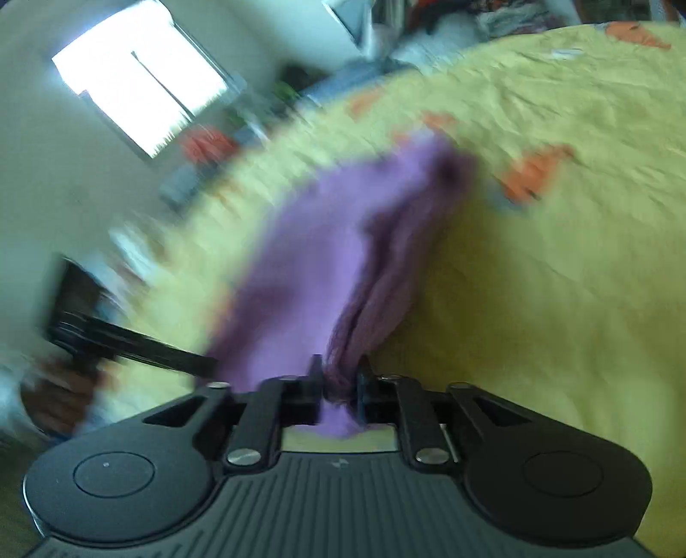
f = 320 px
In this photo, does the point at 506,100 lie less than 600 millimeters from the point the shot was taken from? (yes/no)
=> Yes.
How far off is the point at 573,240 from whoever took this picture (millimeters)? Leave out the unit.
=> 158
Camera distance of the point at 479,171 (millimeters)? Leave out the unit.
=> 252
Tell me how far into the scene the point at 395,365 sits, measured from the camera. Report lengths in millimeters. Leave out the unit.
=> 193
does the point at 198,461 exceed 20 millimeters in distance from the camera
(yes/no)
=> Yes.
